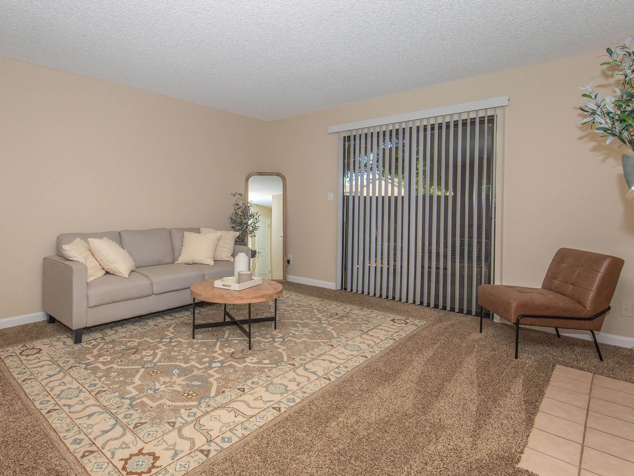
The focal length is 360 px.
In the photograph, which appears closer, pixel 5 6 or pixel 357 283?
pixel 5 6

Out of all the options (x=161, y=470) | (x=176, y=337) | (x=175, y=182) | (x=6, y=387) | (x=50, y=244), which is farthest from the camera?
(x=175, y=182)

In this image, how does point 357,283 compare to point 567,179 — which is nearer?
point 567,179

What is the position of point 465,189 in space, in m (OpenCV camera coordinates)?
(1.69, -0.56, 4.10)

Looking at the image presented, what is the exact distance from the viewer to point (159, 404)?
2201 mm

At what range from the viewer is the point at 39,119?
378 cm

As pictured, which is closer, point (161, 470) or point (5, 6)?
point (161, 470)

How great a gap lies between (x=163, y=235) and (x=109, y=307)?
1353 mm

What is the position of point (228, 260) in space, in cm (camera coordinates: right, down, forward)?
(-116, 29, 472)

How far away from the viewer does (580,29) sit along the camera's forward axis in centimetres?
290

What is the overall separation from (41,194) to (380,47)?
3.76 meters

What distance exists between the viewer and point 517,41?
3.14 metres

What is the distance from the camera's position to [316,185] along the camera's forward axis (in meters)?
5.61

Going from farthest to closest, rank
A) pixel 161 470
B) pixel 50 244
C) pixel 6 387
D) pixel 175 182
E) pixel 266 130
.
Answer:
pixel 266 130 → pixel 175 182 → pixel 50 244 → pixel 6 387 → pixel 161 470

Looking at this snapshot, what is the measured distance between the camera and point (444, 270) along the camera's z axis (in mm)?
4294

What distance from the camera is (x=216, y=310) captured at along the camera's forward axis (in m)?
4.16

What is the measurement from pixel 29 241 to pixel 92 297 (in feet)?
3.93

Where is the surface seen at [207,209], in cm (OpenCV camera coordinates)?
(-163, -42, 541)

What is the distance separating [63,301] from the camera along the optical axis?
336 cm

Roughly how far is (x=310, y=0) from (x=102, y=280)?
3.03 meters

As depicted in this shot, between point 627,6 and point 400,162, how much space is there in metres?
2.46

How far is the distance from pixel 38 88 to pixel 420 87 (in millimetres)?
4205

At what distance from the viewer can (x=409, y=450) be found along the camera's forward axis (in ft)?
5.92
